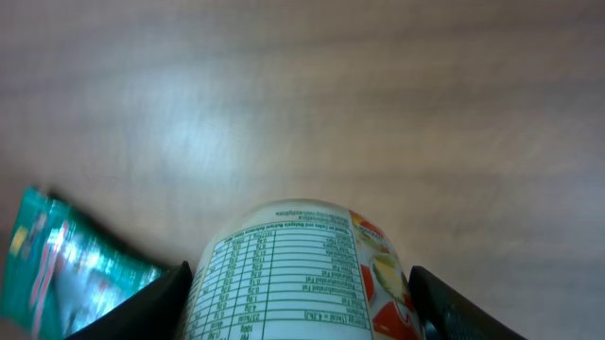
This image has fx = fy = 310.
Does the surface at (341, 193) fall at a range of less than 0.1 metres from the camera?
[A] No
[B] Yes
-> A
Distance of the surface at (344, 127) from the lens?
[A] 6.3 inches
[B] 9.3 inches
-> B
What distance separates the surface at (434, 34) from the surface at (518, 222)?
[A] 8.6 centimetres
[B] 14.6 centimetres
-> B
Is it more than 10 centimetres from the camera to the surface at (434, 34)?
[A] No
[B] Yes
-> B
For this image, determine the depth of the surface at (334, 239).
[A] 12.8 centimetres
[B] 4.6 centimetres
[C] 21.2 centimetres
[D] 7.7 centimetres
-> D
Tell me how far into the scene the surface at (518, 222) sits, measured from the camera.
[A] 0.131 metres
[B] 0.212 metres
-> B
